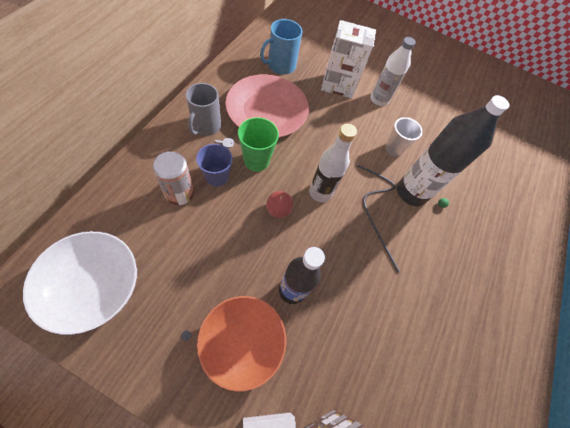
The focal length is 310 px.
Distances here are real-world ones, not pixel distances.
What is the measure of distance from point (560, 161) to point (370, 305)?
765 mm

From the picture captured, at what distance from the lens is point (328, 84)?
0.913 metres

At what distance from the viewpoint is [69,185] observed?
855mm

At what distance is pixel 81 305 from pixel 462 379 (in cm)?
76.9

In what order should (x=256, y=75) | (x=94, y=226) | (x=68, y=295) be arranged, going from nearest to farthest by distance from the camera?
1. (x=68, y=295)
2. (x=94, y=226)
3. (x=256, y=75)

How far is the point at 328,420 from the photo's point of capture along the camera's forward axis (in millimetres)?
537

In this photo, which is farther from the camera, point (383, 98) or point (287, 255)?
point (383, 98)

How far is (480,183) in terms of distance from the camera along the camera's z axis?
85.9cm

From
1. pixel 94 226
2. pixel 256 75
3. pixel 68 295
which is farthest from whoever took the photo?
pixel 256 75

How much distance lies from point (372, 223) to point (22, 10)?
0.815 m

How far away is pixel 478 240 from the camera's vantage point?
78.1 cm

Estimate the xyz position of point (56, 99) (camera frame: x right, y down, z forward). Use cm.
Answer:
(-51.0, -25.5, 70.1)

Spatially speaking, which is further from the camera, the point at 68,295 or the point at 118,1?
the point at 118,1

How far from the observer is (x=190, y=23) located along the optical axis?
3.187 ft

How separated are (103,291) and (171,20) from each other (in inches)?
29.71

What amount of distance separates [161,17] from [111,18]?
0.169 metres

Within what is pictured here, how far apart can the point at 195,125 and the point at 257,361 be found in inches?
22.33

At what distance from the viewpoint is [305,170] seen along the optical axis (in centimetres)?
80.8

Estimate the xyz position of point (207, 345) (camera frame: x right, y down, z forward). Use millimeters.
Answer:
(-144, 243, 582)

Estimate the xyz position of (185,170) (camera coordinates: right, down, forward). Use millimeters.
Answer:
(-201, -88, 637)

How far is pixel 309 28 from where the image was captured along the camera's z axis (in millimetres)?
1056

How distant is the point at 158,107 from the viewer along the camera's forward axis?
103.5 centimetres
